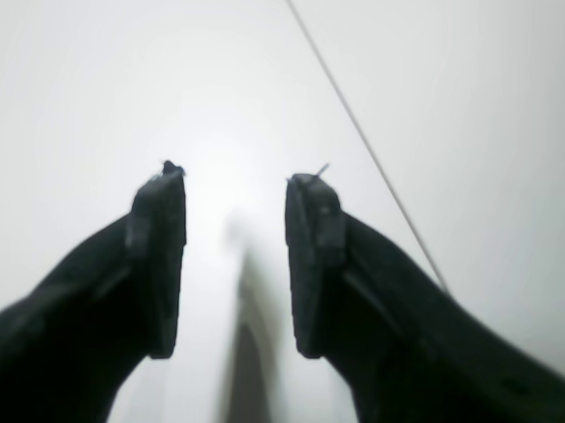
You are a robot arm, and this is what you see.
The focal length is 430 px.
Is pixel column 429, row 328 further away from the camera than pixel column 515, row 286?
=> no
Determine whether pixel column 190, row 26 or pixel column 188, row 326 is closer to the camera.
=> pixel column 188, row 326
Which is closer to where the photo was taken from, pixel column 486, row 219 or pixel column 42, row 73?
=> pixel column 486, row 219
